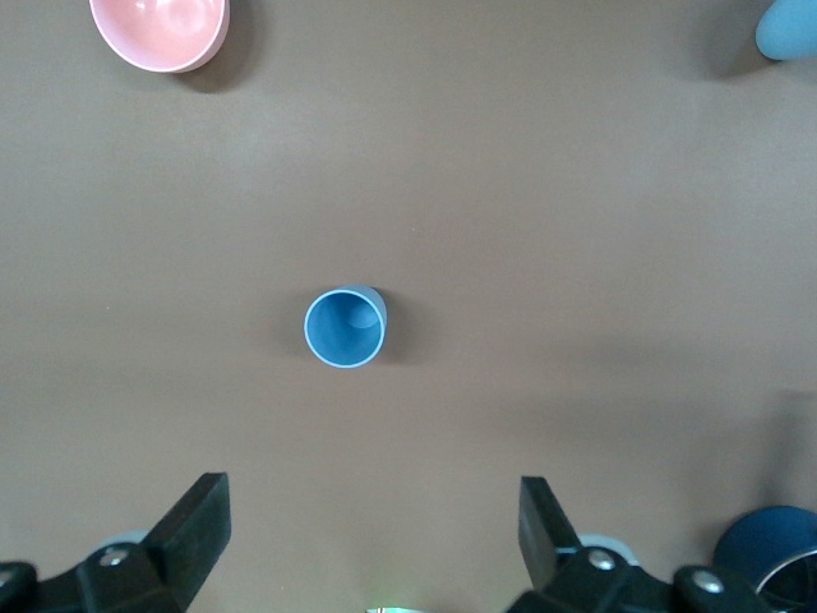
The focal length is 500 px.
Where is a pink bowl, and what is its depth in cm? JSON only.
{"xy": [157, 35], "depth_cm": 52.0}
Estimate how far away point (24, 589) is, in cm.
9.7
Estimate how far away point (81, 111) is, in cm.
55.8
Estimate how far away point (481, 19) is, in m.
0.515
